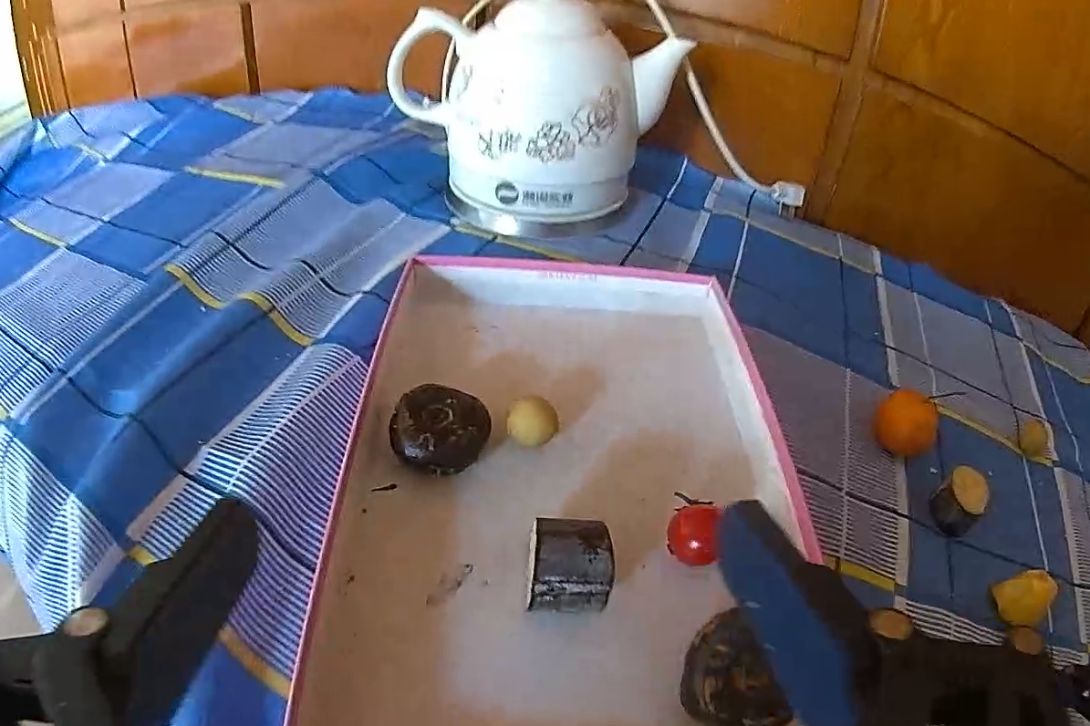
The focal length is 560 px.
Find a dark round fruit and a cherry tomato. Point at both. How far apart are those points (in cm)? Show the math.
Dark round fruit: at (441, 429), depth ≈ 23.7 cm
Cherry tomato: at (690, 534), depth ≈ 20.2 cm
Gap in the image plane ≈ 10.7 cm
Depth gap = 23.7 - 20.2 = 3.5 cm
Distance = sqrt(gap in the image plane^2 + depth gap^2) = sqrt(10.7^2 + 3.5^2) = 11.3 cm
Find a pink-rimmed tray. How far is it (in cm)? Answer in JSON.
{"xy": [749, 382], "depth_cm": 26.0}
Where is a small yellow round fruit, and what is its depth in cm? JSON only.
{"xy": [534, 421], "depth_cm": 24.8}
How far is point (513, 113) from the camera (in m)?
0.36
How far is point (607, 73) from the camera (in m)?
0.36
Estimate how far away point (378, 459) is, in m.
0.25
